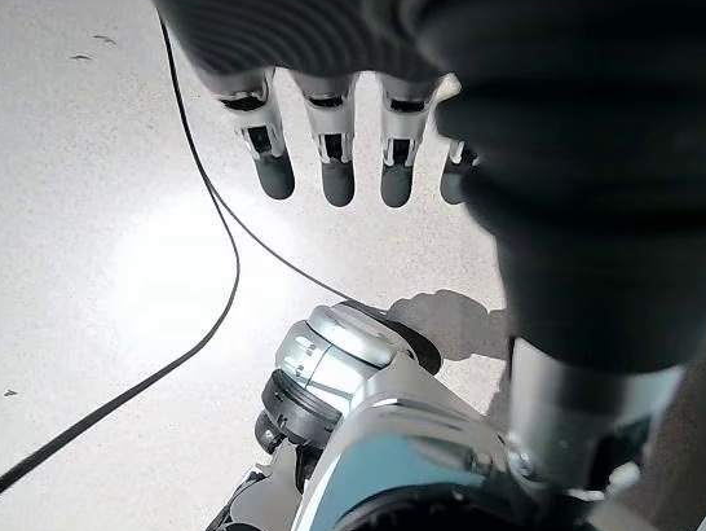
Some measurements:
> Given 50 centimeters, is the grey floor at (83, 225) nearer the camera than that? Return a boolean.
False
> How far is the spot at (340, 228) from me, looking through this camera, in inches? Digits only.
26.2
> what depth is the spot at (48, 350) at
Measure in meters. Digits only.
0.679
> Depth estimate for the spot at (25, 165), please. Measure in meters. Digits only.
0.693
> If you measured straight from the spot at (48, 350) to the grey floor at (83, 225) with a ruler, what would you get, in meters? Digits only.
0.219
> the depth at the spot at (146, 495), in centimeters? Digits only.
65.7
